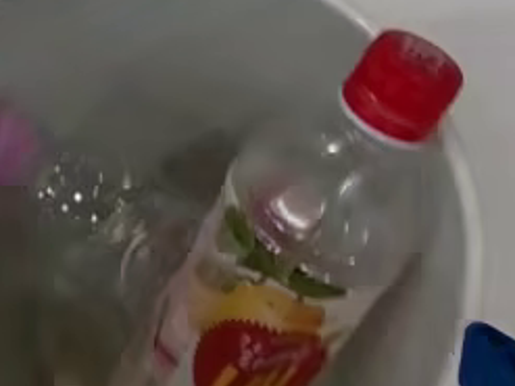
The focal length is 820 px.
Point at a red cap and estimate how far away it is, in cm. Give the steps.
Location: (395, 84)
Endpoints: (375, 128), (431, 42)
Size in the image = sqrt((431 - 375)**2 + (128 - 42)**2) = 103 px
True size ~ 3.3 cm
Depth = focal length * true size / size in the image = 820 * 3.3 / 103 = 26.3 cm
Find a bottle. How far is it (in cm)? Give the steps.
Location: (290, 247)
Endpoints: (217, 202), (363, 314)
Size in the image = sqrt((363 - 217)**2 + (314 - 202)**2) = 184 px
True size ~ 6.2 cm
Depth = focal length * true size / size in the image = 820 * 6.2 / 184 = 27.6 cm
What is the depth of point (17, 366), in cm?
39.4
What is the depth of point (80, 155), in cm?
39.1
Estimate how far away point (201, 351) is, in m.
0.30
